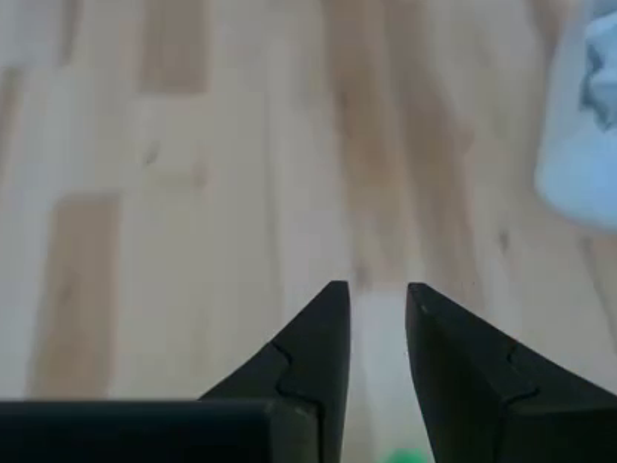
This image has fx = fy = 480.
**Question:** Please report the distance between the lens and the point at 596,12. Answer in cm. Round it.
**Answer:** 34 cm.

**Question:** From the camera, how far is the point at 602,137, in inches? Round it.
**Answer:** 10 in.

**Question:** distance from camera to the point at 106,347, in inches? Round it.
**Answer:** 10 in.

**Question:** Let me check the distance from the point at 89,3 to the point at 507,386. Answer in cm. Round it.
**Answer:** 40 cm.

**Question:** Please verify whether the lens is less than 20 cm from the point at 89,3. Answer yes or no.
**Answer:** No.

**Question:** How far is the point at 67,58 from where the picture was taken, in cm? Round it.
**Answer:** 34 cm.

